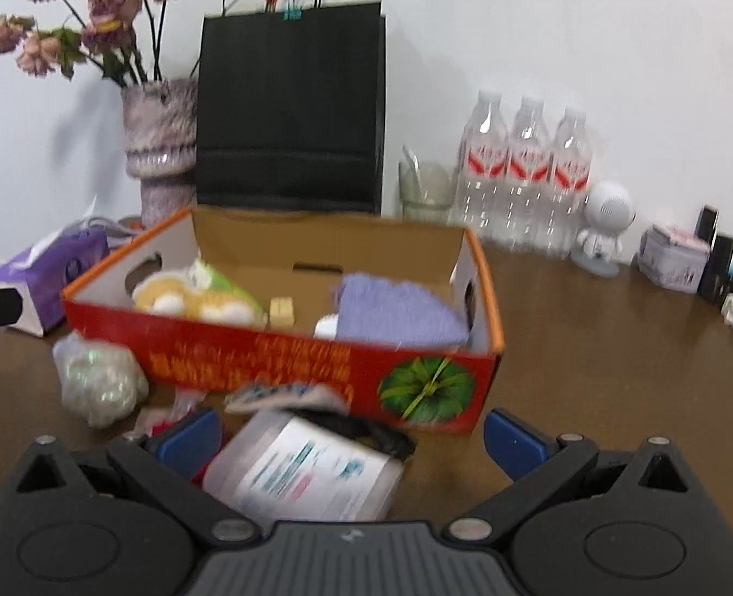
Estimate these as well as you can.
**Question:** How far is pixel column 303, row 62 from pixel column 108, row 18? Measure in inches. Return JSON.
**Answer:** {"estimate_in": 10.6}

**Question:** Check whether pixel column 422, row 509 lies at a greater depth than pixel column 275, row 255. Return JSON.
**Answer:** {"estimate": false}

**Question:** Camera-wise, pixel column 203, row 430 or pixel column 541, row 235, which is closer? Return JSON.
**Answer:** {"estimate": "pixel column 203, row 430"}

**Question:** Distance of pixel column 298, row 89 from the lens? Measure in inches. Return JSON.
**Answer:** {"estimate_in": 18.0}

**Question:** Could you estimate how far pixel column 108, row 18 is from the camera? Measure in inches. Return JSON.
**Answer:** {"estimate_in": 13.1}

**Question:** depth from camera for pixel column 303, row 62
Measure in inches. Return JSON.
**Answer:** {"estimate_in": 17.5}

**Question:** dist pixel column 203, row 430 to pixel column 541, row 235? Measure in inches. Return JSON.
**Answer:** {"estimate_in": 22.6}

